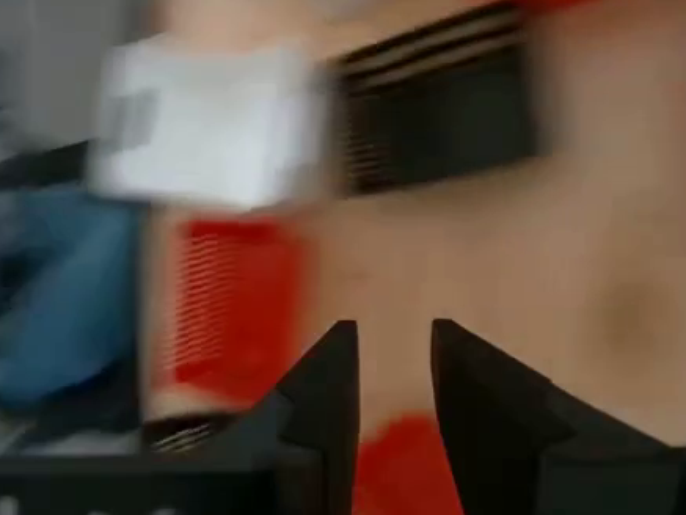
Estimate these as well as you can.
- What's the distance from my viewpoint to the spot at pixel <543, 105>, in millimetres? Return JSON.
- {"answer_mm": 373}
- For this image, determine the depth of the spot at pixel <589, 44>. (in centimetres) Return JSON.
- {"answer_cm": 36.2}
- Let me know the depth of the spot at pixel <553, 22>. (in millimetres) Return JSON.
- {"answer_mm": 375}
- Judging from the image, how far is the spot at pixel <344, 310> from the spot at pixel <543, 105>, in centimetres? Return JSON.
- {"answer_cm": 22.4}
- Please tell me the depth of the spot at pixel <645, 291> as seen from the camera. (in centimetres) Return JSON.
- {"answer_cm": 33.4}
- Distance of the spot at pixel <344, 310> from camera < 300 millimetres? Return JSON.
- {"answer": false}
